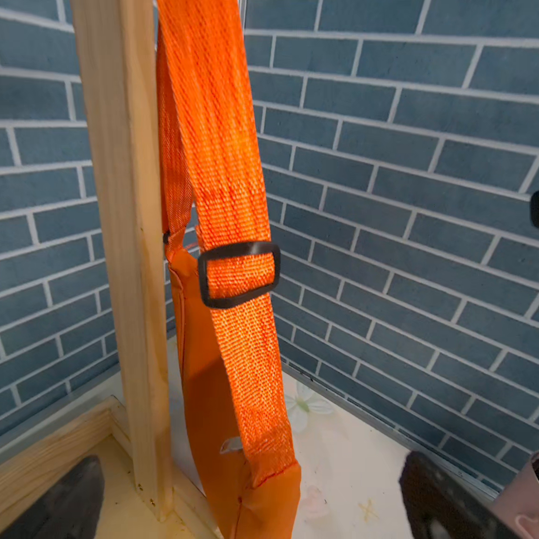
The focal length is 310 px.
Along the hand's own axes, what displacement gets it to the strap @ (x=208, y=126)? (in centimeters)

Left by 1.4 cm; up by 8.3 cm; forward by 4.7 cm

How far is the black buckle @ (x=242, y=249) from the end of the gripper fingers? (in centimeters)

6.1 cm

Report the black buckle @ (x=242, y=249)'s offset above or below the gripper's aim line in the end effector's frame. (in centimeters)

Up by 4.8 cm

